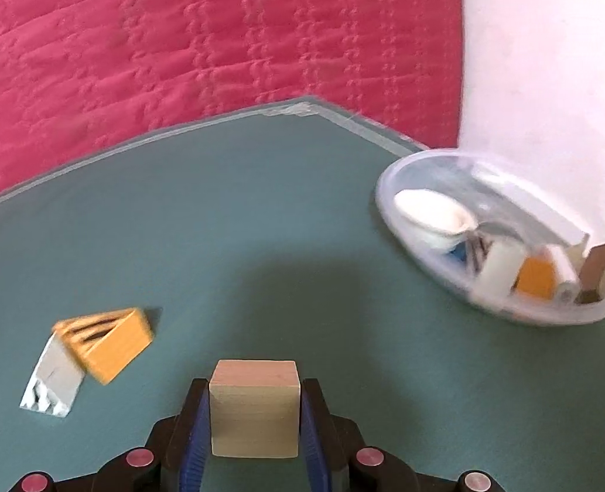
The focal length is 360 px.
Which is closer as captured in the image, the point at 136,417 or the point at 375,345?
the point at 136,417

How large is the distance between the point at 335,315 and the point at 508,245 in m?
0.123

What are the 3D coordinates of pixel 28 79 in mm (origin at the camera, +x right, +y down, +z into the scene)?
(-409, -283, 402)

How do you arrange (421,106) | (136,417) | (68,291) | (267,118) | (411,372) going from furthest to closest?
(421,106) → (267,118) → (68,291) → (411,372) → (136,417)

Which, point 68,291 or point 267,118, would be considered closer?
point 68,291

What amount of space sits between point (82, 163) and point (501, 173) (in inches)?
37.92

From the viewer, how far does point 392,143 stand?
44.3 centimetres

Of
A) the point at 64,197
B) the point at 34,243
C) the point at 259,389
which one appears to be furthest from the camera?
the point at 64,197

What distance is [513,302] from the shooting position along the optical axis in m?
0.180

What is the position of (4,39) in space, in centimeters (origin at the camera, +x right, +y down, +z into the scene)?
(-43.2, -34.6, 34.5)

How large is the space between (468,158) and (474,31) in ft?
2.301

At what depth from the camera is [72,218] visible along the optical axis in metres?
0.333

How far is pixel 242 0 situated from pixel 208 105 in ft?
0.673

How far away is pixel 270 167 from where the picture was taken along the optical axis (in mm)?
390

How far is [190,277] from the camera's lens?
0.825 ft

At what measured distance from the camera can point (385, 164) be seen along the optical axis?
1.292 feet

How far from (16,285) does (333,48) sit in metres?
0.662

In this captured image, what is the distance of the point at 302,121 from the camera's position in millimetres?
516

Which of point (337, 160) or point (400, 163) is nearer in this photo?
point (400, 163)

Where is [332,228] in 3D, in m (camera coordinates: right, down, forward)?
(0.024, -0.014, 0.294)

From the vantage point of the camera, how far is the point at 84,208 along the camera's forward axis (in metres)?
0.348

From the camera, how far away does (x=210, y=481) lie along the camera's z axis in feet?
0.451

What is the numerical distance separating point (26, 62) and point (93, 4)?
13.7 centimetres
